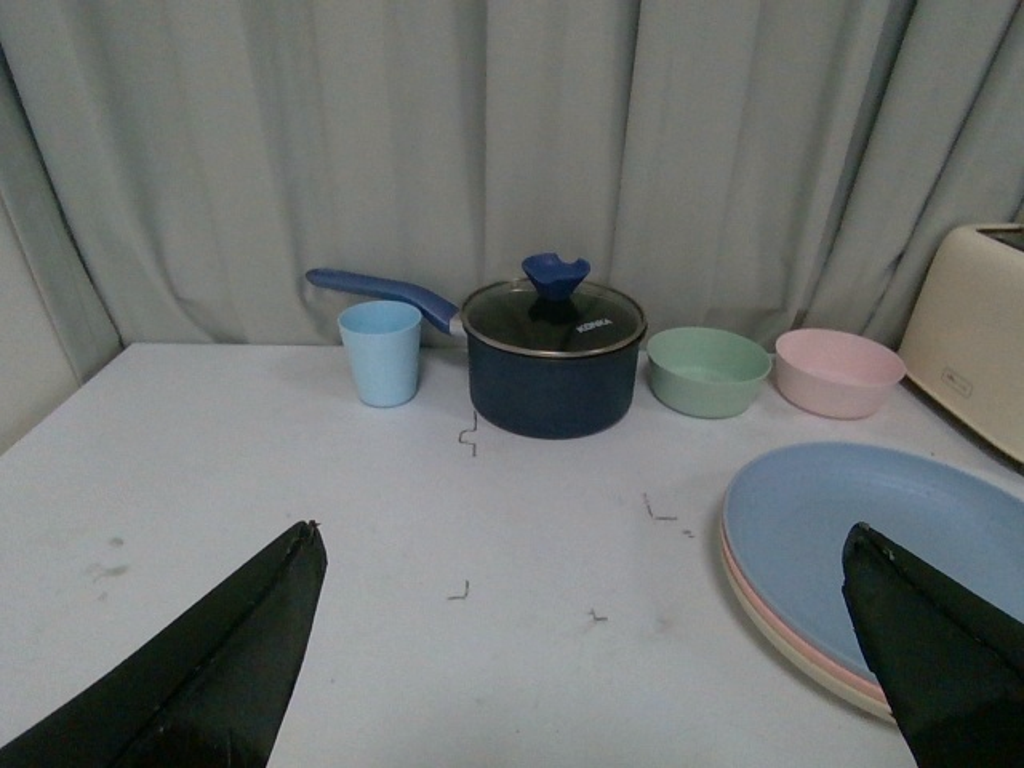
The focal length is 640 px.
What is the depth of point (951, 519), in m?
0.462
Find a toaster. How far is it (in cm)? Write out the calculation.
Position in the image: (962, 351)
Edge pixels: (961, 228), (961, 420)
Size in pixels = 420 - 228 = 192 px
Physical size: about 18.2 cm
Depth = focal length * physical size / size in pixels = 640 * 18.2 / 192 = 60.7 cm
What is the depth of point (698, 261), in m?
0.631
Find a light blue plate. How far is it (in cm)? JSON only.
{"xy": [794, 503], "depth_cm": 47.7}
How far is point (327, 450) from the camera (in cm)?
55.6
